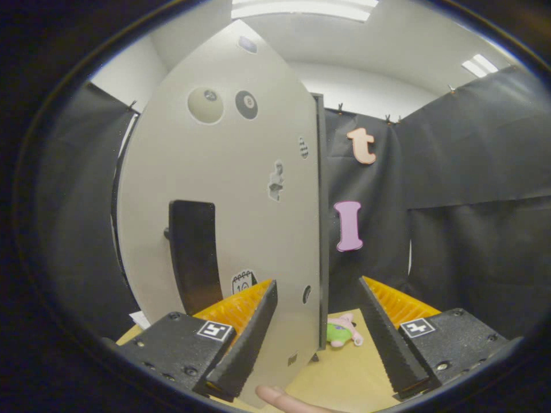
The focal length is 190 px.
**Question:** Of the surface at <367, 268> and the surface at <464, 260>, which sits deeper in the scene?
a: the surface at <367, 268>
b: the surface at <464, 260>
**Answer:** a

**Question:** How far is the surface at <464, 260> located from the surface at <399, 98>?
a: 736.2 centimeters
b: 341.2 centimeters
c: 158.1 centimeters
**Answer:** c

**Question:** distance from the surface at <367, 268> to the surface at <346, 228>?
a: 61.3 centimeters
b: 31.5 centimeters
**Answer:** b

